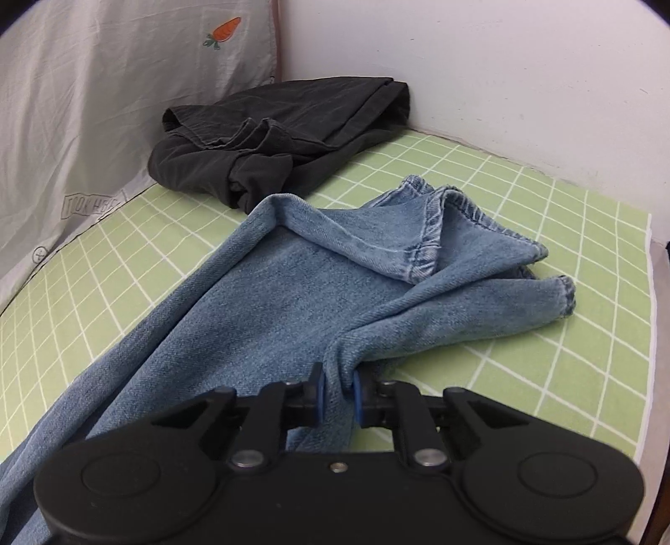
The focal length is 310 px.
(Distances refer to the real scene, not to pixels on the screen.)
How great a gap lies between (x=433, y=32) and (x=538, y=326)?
362mm

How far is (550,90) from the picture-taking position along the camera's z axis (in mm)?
239

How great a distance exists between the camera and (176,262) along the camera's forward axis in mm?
263

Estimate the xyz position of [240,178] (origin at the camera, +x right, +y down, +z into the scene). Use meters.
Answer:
(-0.091, -0.103, 0.259)

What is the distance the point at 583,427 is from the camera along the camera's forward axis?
0.445 ft

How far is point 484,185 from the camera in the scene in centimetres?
30.0

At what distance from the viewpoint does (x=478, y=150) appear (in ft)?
1.180

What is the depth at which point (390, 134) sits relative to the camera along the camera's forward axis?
371mm

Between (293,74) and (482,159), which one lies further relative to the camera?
(293,74)

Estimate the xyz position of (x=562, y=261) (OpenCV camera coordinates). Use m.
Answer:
(0.192, -0.027, 0.222)

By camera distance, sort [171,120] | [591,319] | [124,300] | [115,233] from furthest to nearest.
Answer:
1. [171,120]
2. [115,233]
3. [124,300]
4. [591,319]

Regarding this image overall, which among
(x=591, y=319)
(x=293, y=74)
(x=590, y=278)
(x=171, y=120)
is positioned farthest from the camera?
(x=293, y=74)

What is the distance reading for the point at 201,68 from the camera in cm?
34.7

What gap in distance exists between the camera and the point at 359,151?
1.171ft

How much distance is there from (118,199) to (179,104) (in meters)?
0.169

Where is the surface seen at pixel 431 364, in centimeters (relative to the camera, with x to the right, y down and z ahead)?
(5.4, 4.2, 17.9)

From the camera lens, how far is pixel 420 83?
0.347m

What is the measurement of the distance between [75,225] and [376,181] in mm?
431

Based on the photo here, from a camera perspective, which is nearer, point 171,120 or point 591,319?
point 591,319

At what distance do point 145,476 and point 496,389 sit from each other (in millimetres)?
177

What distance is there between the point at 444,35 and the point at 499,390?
392 mm

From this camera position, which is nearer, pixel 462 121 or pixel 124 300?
pixel 124 300

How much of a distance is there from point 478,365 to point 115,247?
38.1cm
